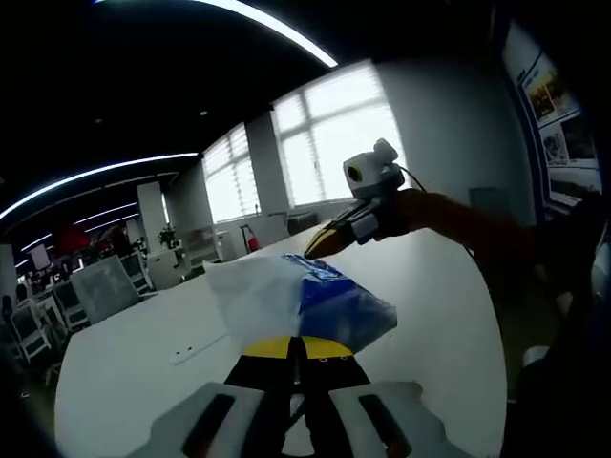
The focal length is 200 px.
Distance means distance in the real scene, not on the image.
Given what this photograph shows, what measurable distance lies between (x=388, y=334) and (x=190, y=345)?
44.1 centimetres

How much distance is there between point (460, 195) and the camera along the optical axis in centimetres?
159.9

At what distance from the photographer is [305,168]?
9.083 feet

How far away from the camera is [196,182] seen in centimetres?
453.2

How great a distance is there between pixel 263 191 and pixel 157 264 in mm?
2096

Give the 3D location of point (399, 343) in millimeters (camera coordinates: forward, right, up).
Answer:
(295, 171, -177)

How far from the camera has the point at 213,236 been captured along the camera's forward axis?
2.59 metres

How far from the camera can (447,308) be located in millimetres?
333

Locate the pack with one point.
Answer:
(310,304)

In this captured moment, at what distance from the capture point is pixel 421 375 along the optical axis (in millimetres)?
211

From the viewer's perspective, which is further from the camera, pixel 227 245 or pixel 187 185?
pixel 187 185

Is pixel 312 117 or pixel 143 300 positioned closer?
pixel 143 300

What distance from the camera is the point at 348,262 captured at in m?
0.74

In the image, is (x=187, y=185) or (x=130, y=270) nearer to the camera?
(x=130, y=270)

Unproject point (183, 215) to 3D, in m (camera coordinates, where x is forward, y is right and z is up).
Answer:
(5.180, -3.479, 0.798)

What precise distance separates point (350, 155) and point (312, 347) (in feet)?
8.39

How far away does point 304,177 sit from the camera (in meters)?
2.83

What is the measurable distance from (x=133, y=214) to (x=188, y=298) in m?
5.96
